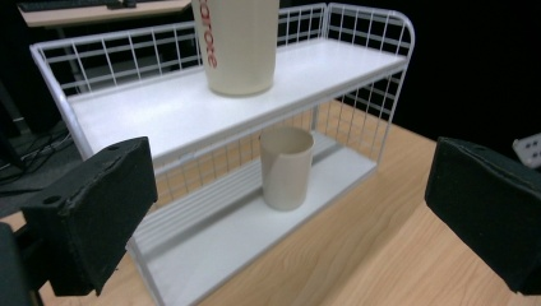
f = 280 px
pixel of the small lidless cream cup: (286, 167)
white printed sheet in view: no
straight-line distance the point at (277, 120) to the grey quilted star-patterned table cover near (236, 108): grey quilted star-patterned table cover not visible
